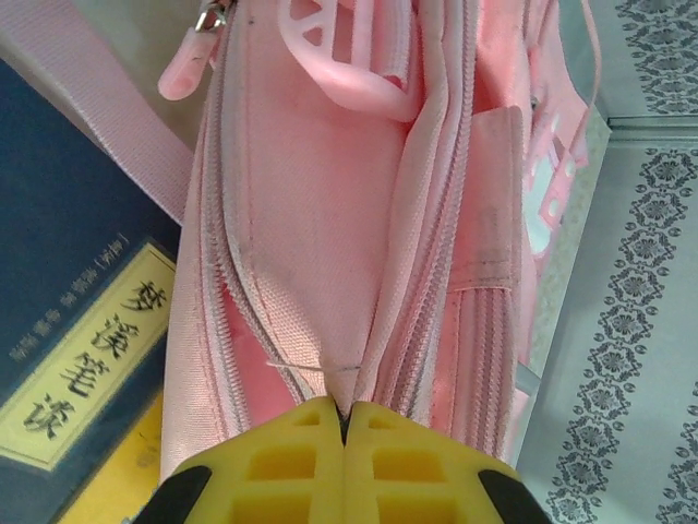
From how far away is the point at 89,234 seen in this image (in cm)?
16.0

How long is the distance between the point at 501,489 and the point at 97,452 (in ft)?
0.575

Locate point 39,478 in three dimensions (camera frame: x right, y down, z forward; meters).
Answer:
(-0.115, 0.081, 0.162)

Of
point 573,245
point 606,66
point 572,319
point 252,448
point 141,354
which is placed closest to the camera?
point 252,448

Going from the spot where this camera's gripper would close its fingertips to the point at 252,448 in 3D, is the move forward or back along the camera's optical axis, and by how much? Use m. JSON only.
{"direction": "back", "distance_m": 0.024}

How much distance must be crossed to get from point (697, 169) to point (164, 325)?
2.456 ft

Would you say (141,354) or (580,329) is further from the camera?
(580,329)

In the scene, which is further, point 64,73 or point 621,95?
point 621,95

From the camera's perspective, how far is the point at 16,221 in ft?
0.474

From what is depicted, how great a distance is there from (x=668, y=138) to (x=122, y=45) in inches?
29.34

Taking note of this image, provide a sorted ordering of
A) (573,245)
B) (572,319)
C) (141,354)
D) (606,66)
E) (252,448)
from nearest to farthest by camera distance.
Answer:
(252,448) → (141,354) → (606,66) → (573,245) → (572,319)

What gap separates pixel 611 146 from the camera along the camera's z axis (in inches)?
27.02

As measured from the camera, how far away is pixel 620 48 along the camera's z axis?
49.1 centimetres

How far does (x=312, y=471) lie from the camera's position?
0.069 meters

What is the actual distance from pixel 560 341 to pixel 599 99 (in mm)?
370

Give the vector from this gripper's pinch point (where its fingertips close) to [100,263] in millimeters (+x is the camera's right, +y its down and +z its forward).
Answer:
(-94, -35, 71)

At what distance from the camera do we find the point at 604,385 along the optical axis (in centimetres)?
64.8

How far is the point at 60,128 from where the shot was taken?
148mm

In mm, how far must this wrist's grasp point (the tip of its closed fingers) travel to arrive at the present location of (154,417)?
130

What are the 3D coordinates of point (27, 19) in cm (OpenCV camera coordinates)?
(-10.4, -8.2, 14.1)

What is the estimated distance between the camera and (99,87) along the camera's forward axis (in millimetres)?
159

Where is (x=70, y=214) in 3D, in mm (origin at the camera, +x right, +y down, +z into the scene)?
(-99, -19, 155)

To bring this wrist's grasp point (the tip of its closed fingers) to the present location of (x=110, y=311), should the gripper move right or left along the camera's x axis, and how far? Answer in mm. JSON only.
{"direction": "left", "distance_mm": 93}

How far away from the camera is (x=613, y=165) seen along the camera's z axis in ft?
2.241

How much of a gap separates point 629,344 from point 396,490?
721 millimetres

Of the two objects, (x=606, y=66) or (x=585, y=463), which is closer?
(x=606, y=66)

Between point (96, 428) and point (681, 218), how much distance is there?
0.753 metres
